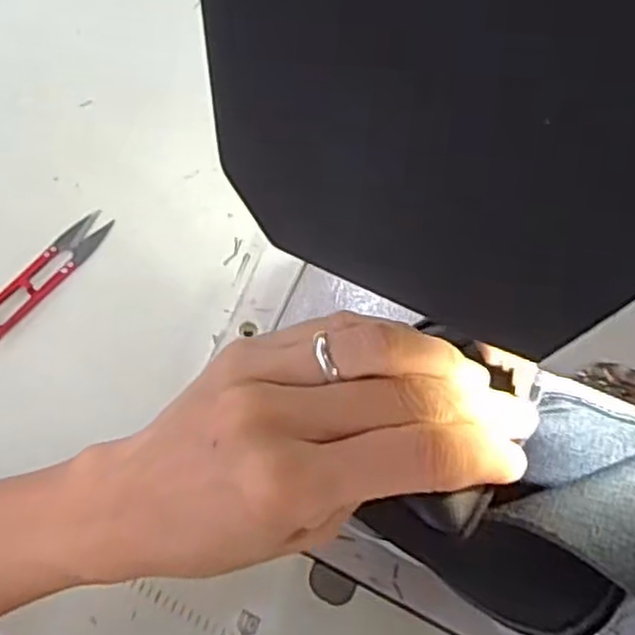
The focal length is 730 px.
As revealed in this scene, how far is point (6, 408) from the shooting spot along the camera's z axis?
0.45 meters

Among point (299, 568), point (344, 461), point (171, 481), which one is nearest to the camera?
point (344, 461)

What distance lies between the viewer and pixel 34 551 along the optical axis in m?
0.29

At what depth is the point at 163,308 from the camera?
1.570 feet

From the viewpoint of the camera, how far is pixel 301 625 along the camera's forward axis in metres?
0.43

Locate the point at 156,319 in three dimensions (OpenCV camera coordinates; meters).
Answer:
(-0.107, 0.000, 0.476)

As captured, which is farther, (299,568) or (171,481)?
(299,568)

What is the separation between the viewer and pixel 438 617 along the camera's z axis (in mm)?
431

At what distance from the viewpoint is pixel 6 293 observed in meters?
0.47

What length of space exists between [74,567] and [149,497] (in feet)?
0.17

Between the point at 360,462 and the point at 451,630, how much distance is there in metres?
0.24

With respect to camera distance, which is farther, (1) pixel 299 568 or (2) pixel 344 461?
(1) pixel 299 568

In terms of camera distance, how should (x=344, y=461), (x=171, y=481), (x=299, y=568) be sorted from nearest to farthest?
(x=344, y=461) < (x=171, y=481) < (x=299, y=568)

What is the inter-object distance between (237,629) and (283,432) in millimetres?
237

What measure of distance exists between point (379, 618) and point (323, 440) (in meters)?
0.24

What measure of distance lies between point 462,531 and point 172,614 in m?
0.24

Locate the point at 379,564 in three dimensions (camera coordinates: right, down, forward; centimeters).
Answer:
(3.1, 13.4, 44.1)

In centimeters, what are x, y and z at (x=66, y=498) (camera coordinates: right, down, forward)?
(-9.7, 6.8, 28.3)

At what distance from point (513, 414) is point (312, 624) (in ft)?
0.70

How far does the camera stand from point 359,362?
240 mm

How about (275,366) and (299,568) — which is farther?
(299,568)

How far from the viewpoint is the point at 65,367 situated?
0.46 metres

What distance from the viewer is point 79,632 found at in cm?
40.0
